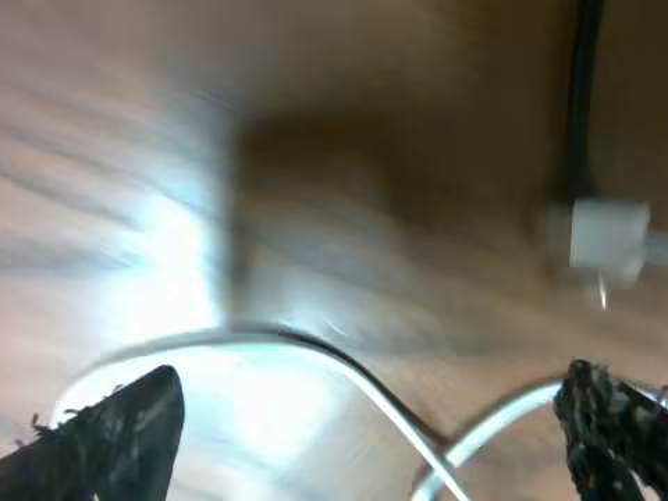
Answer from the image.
In this picture, how far from the camera is the spot at (71, 402)?
12.4 centimeters.
Let me check the distance from the white plug @ (596, 238) to the spot at (390, 258).
5.2 centimeters.
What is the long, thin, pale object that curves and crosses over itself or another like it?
A white cable
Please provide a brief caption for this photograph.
Gripper above cables on a shiny brown surface
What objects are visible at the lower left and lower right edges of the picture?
Dark, worn gripper fingers
Range to the white plug @ (596, 238)?
10.8 centimeters.
Where along the depth axis is the spot at (354, 274), counting from the camera?
11.2 centimeters.
